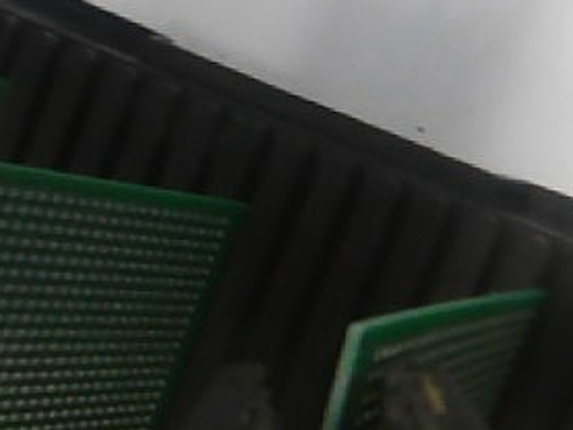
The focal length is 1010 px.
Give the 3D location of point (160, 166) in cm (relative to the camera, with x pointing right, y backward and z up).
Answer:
(-2.3, -18.9, 0.9)

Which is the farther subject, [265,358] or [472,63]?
[472,63]

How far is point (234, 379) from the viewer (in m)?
0.114

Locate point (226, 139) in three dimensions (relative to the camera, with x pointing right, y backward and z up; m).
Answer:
(-0.011, -0.187, 0.014)

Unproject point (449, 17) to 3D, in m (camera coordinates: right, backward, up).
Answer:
(0.034, -0.209, 0.041)

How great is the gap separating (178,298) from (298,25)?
2.77 inches

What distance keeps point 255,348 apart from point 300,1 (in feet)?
0.259

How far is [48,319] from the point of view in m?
0.162

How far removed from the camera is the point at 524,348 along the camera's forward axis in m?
0.169

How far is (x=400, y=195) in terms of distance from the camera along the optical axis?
0.582ft

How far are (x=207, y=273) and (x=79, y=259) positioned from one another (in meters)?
0.029

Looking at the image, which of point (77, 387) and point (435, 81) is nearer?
point (77, 387)

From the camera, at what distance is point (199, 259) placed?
0.181 metres

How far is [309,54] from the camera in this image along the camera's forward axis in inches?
8.53

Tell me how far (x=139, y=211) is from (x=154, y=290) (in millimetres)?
16

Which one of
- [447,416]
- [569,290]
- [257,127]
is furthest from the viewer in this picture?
[257,127]

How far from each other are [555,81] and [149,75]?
0.080 meters

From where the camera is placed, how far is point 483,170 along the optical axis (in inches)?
8.02

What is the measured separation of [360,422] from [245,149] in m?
0.084

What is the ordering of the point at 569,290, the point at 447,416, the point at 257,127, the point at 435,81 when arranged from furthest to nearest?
the point at 435,81 > the point at 257,127 > the point at 569,290 > the point at 447,416

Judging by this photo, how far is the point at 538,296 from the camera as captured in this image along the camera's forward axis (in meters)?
0.166

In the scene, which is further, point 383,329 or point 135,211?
point 135,211

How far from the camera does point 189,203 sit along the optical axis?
0.175 meters
